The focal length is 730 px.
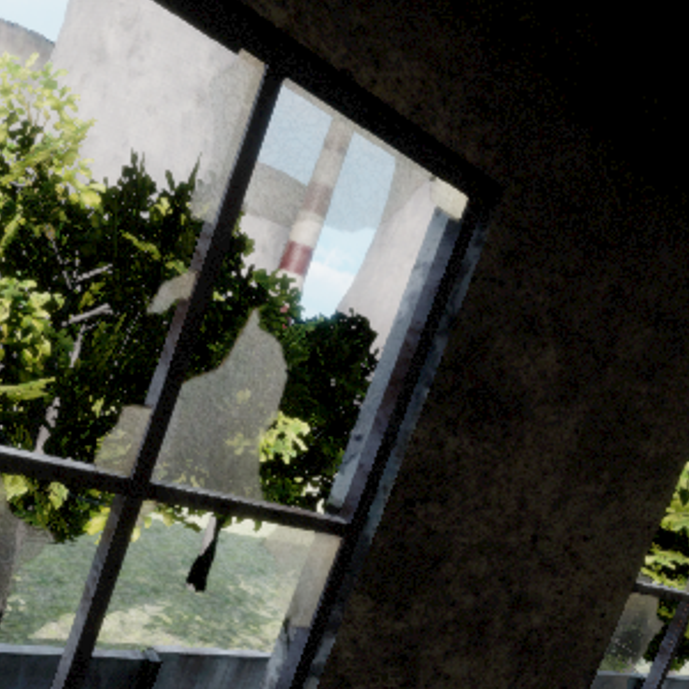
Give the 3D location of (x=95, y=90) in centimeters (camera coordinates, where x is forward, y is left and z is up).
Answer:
(7053, 2353, 2332)

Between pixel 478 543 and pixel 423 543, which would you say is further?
pixel 478 543

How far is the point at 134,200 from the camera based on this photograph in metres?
12.2

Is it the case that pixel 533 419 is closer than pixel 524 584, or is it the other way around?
pixel 533 419

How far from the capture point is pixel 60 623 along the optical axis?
51.2ft

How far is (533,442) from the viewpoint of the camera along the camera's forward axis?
10.3 feet

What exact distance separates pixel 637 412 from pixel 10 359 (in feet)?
38.2

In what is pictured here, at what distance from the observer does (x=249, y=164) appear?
218 cm

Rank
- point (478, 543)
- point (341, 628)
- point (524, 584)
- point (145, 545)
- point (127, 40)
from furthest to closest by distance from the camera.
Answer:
point (127, 40) > point (145, 545) > point (524, 584) > point (478, 543) > point (341, 628)

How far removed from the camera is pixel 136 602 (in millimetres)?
18555

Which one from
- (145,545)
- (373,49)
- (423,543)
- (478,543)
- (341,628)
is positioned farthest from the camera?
(145,545)

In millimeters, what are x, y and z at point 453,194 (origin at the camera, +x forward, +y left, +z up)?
(2791, -369, 511)

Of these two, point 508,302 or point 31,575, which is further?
point 31,575

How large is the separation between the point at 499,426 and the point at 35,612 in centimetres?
1601

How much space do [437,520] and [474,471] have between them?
0.24 metres

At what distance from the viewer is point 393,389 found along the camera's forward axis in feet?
8.99

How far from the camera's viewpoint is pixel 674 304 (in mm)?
3580

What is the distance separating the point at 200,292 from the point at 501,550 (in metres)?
1.82

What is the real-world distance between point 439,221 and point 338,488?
3.54 feet

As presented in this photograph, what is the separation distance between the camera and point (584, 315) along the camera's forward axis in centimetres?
319

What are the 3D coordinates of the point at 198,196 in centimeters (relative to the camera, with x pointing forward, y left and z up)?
(1325, 261, 254)

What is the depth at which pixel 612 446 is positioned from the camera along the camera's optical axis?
3518mm

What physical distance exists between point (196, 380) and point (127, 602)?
1003 cm
